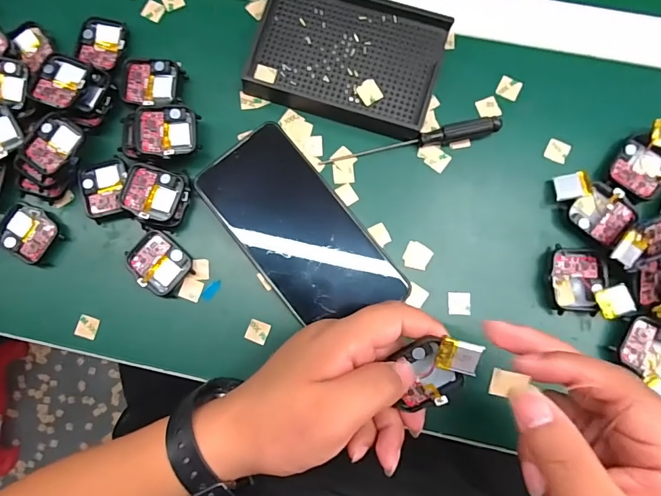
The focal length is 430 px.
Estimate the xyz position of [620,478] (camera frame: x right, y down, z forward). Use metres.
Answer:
(0.129, 0.105, 0.215)

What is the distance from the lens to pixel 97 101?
0.977 feet

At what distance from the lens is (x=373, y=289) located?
1.017 ft

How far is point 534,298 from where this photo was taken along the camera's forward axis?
334mm

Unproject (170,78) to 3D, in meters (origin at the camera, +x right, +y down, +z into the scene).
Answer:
(-0.123, -0.129, 0.310)

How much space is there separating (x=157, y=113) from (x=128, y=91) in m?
0.035

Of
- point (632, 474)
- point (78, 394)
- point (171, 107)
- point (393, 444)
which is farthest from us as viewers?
point (78, 394)

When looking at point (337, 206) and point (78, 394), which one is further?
point (78, 394)

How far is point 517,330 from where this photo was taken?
0.256 m

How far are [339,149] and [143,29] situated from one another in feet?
0.609

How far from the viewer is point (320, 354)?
240mm

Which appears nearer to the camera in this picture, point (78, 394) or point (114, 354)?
point (114, 354)

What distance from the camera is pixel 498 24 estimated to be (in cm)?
35.3

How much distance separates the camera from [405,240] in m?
0.327

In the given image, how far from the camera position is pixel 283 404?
22.9 centimetres

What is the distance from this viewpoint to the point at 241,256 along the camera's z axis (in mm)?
304

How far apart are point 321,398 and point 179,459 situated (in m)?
0.091

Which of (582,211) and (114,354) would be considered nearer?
(114,354)

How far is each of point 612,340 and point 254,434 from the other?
25.5 centimetres

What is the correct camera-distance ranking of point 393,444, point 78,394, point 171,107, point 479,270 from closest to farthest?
point 393,444 < point 171,107 < point 479,270 < point 78,394

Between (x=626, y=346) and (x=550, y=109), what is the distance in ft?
0.580

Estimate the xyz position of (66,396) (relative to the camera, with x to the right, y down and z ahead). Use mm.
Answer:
(-630, 356, 939)

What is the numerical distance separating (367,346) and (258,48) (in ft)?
0.756
